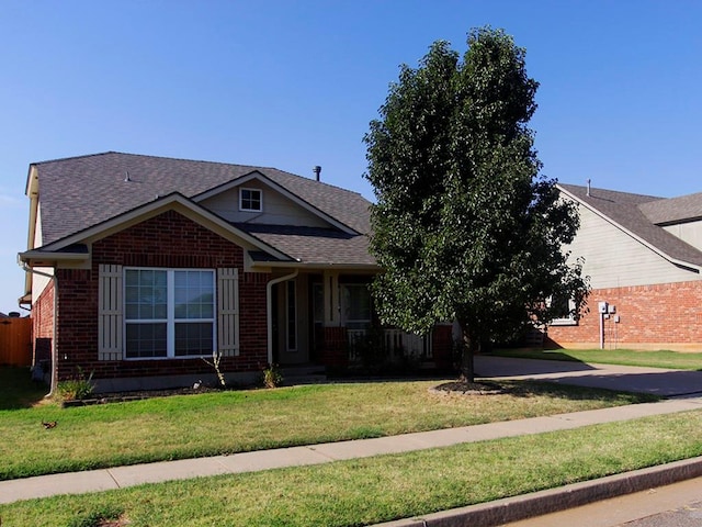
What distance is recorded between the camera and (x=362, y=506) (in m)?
5.21

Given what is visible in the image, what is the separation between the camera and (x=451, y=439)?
8133 mm

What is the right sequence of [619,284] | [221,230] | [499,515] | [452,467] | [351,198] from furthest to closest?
[619,284] > [351,198] > [221,230] > [452,467] > [499,515]

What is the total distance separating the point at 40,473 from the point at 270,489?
2.55 m

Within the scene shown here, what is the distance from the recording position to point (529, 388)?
41.5 ft

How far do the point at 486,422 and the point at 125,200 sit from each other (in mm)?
9957

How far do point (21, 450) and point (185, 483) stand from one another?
265 cm

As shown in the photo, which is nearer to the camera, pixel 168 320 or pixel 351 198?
pixel 168 320

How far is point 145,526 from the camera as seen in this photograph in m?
4.71

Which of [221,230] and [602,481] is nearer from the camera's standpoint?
[602,481]

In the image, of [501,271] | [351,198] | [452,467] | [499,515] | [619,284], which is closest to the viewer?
[499,515]

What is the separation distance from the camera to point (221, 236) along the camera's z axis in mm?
12984

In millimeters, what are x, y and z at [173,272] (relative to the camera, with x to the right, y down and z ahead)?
(-3489, 184, 12484)

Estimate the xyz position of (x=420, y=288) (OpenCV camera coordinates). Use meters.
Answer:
(1.21, 0.43, 10.99)

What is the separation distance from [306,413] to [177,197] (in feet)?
17.0

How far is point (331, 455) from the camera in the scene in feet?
23.9

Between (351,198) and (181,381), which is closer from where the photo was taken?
(181,381)

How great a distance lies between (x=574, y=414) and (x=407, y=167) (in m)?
5.09

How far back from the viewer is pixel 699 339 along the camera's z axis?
22234mm

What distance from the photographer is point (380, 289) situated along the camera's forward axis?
12188mm

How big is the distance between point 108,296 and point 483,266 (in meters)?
6.86

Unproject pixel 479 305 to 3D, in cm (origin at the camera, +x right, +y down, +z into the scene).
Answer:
(216, 71, 1063)

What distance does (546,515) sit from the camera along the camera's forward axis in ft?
18.5
